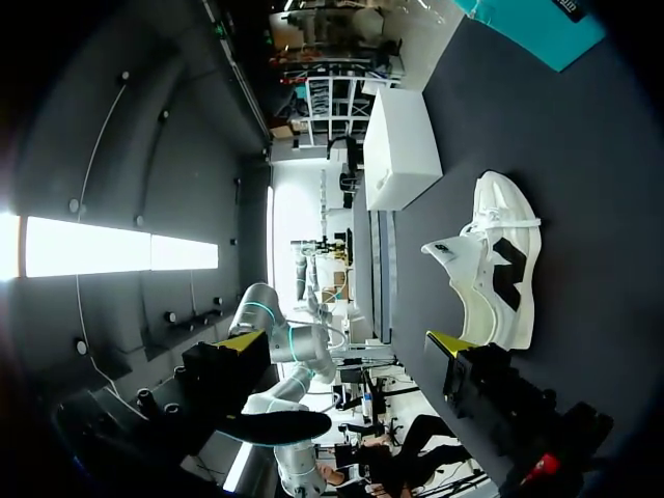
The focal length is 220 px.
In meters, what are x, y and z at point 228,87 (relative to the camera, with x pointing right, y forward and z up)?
(-1.963, 2.395, 2.773)

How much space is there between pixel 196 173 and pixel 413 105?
382.1cm

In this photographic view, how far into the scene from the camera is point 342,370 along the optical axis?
7.359ft

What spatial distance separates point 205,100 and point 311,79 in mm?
1839

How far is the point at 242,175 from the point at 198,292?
9.858ft

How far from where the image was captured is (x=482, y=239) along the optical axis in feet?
0.824

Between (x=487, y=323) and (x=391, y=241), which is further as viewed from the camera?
(x=391, y=241)

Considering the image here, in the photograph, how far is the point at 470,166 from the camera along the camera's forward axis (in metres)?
0.376

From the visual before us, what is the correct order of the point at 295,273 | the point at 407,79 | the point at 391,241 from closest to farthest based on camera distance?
the point at 391,241 < the point at 295,273 < the point at 407,79

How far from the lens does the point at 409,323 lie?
0.816m

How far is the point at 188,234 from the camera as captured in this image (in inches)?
112.69

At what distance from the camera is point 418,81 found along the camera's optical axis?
6.315ft

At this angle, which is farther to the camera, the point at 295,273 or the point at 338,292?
the point at 338,292

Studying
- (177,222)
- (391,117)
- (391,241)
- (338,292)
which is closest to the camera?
(391,117)

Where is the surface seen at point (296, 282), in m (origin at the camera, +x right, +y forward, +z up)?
(-0.409, 1.698, -0.218)

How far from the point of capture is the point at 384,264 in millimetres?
1213

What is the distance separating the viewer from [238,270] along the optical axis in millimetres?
4648

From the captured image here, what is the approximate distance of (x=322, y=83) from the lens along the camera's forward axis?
2.579 meters

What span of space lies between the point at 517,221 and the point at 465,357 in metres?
0.252

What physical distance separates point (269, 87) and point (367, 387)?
171.02 inches

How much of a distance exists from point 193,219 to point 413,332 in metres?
3.739

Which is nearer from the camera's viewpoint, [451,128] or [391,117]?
[451,128]

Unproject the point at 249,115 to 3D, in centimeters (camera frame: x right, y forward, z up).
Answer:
(-197.0, 340.5, 280.9)
